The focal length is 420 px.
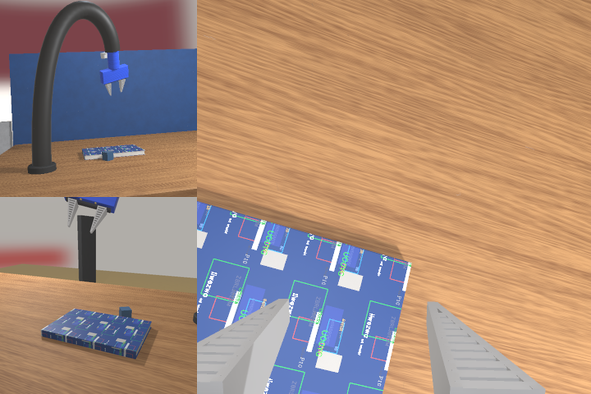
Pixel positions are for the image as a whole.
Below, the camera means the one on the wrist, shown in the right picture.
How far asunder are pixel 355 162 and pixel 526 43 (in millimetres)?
269

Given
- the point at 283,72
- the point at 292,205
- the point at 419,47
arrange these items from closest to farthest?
the point at 292,205
the point at 283,72
the point at 419,47

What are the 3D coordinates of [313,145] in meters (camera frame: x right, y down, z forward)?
(-0.080, -0.051, 0.417)

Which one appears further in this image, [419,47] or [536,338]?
[419,47]

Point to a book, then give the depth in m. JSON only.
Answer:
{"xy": [245, 270], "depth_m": 0.357}

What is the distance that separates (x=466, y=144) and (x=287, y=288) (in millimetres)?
241

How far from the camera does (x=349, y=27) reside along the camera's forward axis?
461mm

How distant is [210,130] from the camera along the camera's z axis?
1.295ft

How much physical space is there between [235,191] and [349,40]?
0.204 m

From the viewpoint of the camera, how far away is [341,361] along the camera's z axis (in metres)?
0.359

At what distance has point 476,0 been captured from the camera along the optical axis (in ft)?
1.689

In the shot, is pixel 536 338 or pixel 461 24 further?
pixel 461 24

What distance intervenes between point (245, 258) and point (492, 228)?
0.814 ft

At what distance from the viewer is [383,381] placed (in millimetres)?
364

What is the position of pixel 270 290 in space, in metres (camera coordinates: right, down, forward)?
(-0.106, 0.080, 0.358)

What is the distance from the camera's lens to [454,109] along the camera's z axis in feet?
1.540

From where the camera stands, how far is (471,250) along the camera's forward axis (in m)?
0.434

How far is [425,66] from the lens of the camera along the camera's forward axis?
18.64 inches
